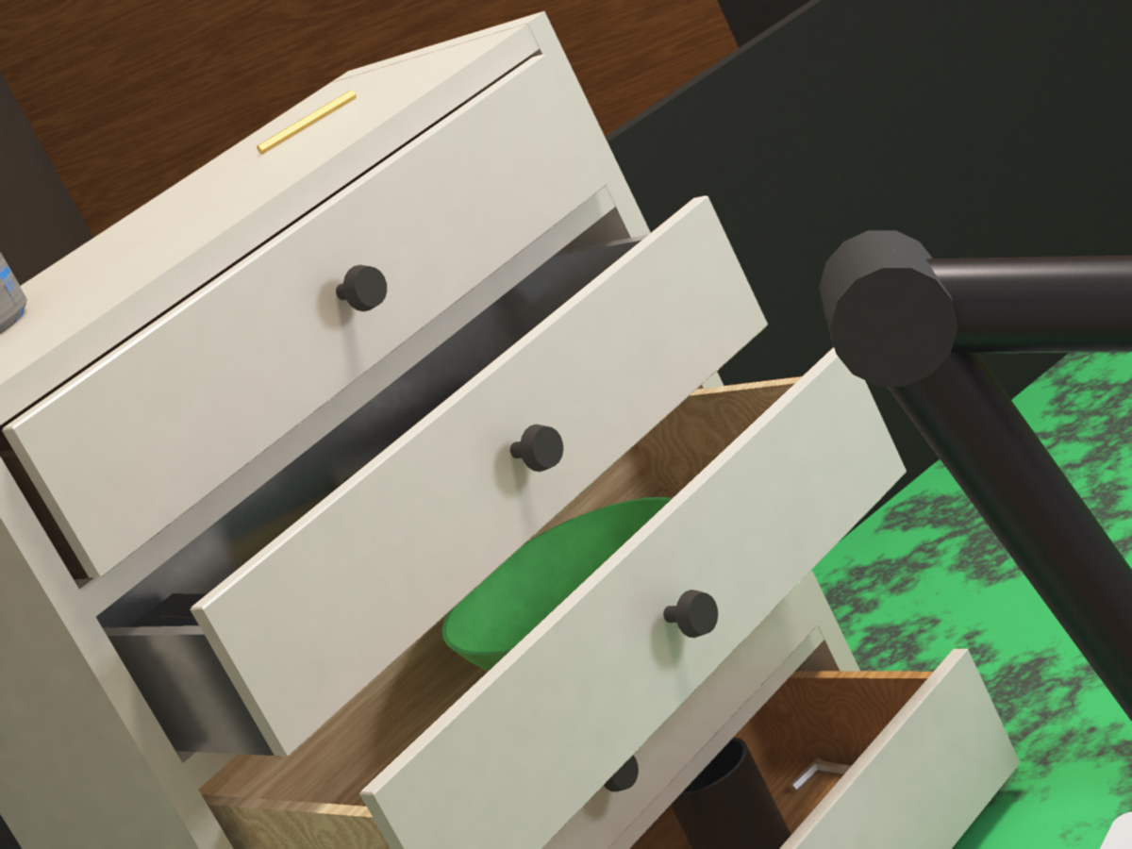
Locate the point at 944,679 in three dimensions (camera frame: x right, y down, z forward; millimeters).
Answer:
(250, 169, 1563)

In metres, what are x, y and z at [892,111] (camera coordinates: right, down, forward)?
(0.295, -0.283, 2.137)

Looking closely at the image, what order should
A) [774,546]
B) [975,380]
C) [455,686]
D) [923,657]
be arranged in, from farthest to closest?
[923,657]
[455,686]
[774,546]
[975,380]

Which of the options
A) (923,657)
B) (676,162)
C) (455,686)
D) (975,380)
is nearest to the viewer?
(975,380)

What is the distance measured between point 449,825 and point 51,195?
354.4cm

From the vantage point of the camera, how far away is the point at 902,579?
6.528 ft

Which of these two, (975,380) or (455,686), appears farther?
(455,686)

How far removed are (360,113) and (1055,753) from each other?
648 mm

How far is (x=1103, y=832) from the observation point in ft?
5.02

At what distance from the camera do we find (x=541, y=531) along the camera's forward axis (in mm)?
1598

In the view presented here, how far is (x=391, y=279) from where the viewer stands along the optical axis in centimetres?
142.8

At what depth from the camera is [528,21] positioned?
1539mm

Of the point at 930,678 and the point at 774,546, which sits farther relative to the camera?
the point at 930,678

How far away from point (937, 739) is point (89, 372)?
616 mm

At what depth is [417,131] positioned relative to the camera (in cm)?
146.6

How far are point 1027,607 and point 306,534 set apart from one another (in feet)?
2.51

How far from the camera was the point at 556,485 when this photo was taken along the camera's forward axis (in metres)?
1.40

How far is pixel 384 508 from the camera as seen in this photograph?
1311 mm

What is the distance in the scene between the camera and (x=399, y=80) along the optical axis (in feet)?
5.13

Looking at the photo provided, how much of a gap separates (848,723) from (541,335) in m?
0.45

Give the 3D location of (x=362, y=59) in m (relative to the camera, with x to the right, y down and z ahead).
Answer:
(-0.373, -0.668, 4.334)

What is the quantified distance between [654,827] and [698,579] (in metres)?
0.34

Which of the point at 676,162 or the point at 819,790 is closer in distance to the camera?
the point at 819,790
